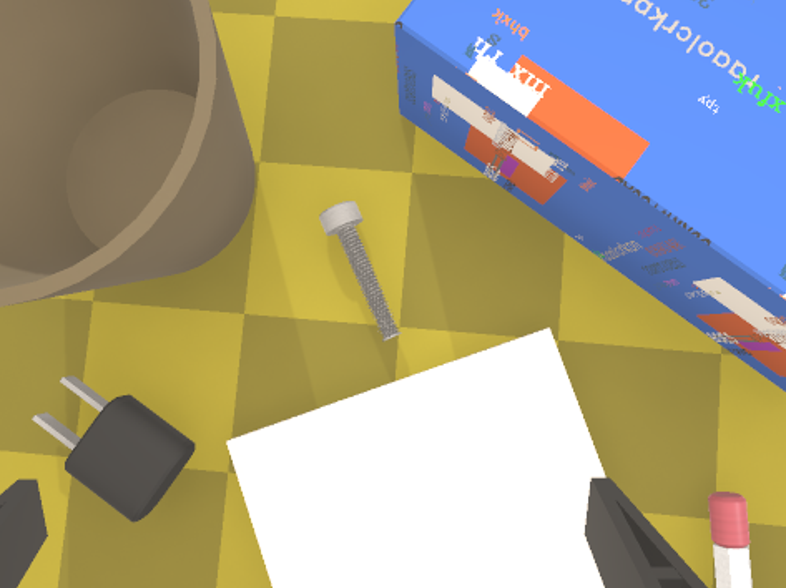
- What forward distance along the approach axis separates the fingertips from the cup seen at 30,90?
- roughly 98 millimetres
- Would a 100 millimetres advance of the TCP along its approach vector fall short of the charger seen at 122,450? Reply YES or NO.
- NO
- in gripper frame, up/down to the box seen at 682,118?
- up by 54 millimetres
- Which way must you shift to be aligned with the charger seen at 122,450: left or right?
- left
